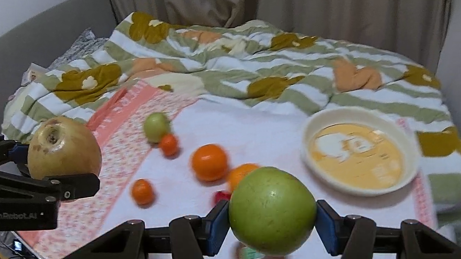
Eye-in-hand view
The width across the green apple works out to 45 millimetres.
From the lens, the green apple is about 117 millimetres away.
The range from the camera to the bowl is 389 millimetres.
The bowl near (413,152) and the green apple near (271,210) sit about 361 millimetres from each other.
